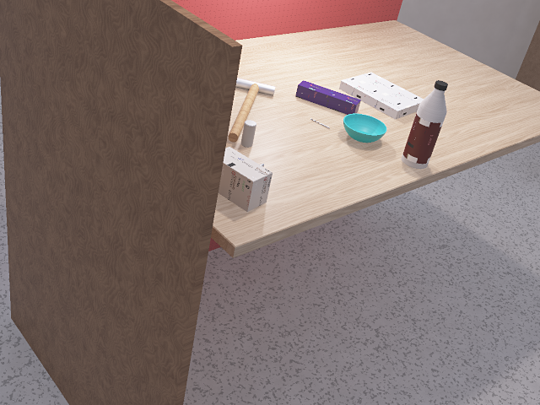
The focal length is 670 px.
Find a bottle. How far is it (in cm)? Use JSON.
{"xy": [426, 128], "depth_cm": 162.2}
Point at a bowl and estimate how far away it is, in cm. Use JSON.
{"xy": [364, 126], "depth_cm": 179.6}
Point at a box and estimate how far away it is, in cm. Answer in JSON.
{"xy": [381, 94], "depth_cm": 196.0}
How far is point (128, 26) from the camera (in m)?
1.201
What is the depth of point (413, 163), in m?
1.677
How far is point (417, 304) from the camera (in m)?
2.662
